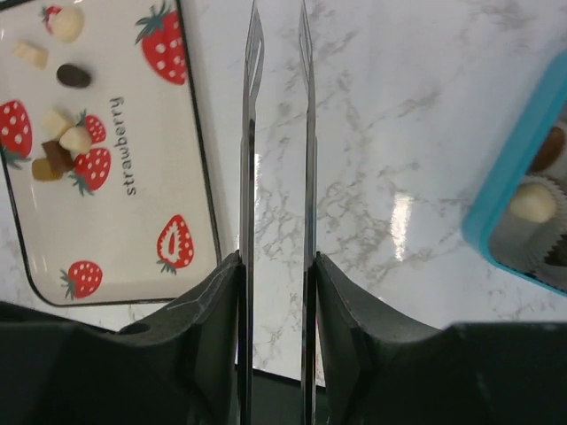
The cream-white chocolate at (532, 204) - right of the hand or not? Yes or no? yes
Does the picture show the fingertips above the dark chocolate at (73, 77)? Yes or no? no
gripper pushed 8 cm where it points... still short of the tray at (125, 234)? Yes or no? yes
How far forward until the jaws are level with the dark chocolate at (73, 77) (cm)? roughly 26.7 cm
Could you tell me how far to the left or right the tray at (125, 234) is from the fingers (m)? left 0.177 m
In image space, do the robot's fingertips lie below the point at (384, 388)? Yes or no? no
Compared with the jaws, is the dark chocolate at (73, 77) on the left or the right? left
